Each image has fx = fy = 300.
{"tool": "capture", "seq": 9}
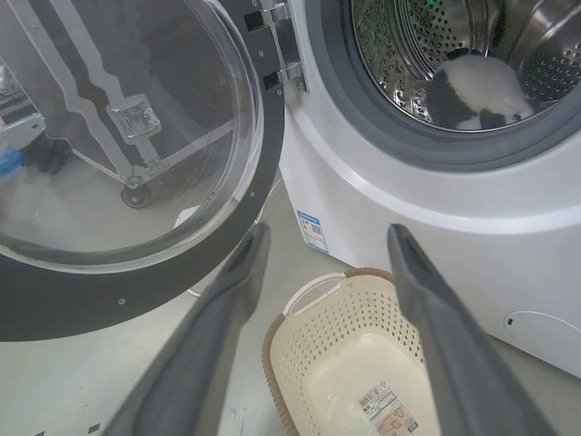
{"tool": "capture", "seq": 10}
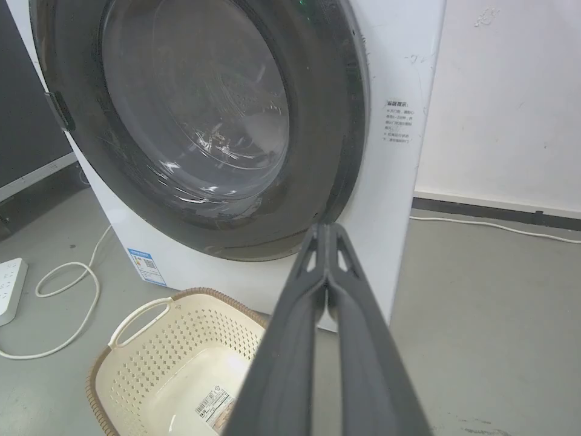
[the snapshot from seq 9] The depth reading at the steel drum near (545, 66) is 18 in.
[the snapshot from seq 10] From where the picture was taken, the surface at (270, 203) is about 16 in away.
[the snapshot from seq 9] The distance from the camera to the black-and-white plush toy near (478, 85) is 18 in.
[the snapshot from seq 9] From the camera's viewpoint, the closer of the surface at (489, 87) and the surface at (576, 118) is the surface at (576, 118).
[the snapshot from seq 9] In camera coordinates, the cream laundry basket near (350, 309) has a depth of 20 in.
